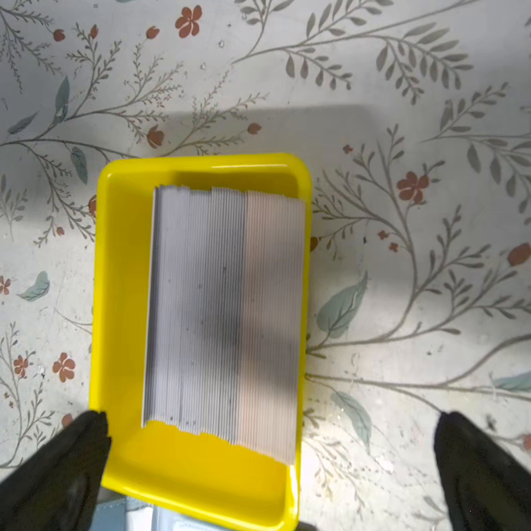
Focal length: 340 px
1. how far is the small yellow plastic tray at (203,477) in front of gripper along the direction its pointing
about 0.9 in
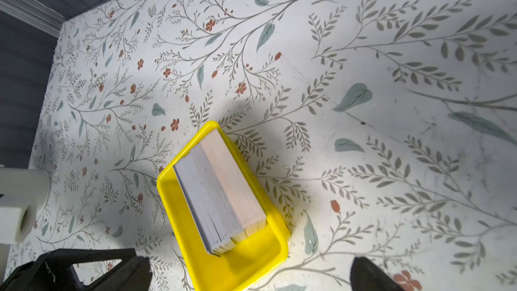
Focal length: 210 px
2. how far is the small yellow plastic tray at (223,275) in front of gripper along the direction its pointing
about 2.5 in
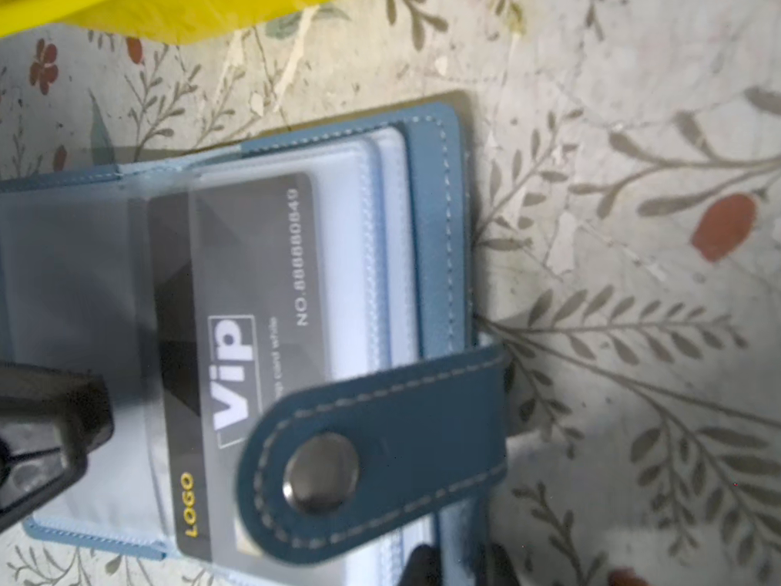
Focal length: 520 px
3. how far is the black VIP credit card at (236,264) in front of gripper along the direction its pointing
about 1.4 in
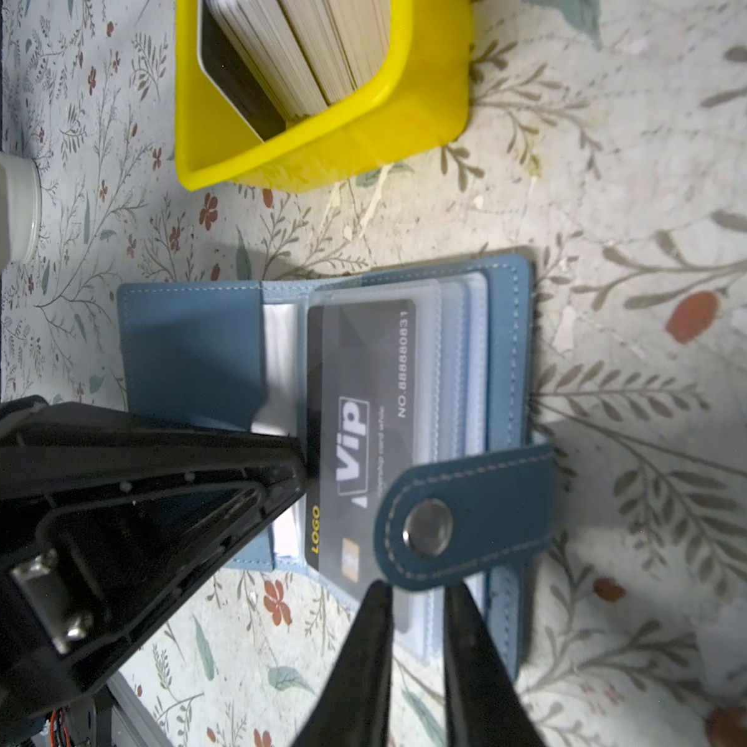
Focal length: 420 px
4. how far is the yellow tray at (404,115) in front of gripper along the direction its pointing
about 2.0 in
